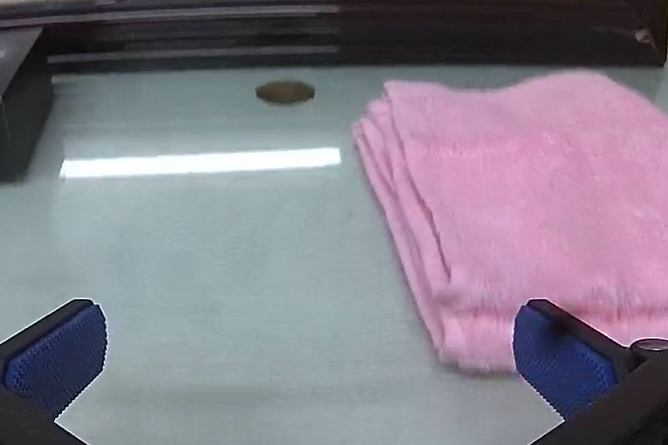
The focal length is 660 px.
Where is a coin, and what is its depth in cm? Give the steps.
Location: (286, 93)
Endpoints: (255, 92), (314, 92)
Size in pixels = 314 - 255 = 59 px
Actual size ≈ 3.5 cm
Depth = focal length · actual size / size in pixels = 660 · 3.5 / 59 = 39.2 cm
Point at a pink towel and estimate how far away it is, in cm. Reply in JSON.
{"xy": [577, 207], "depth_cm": 23.1}
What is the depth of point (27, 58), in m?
0.32
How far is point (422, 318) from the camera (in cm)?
22.6
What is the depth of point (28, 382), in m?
0.10
